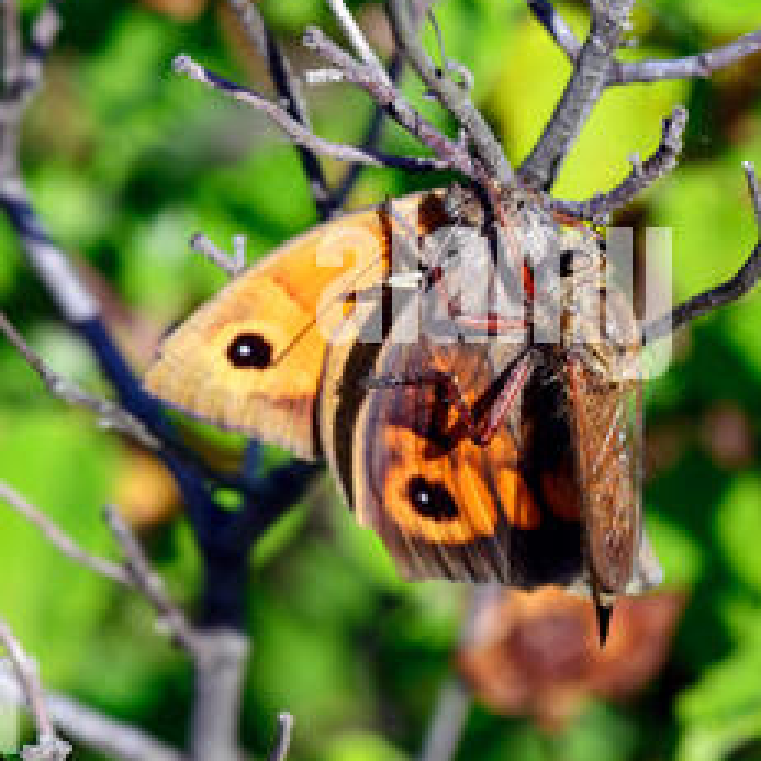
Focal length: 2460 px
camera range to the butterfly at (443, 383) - 14 cm
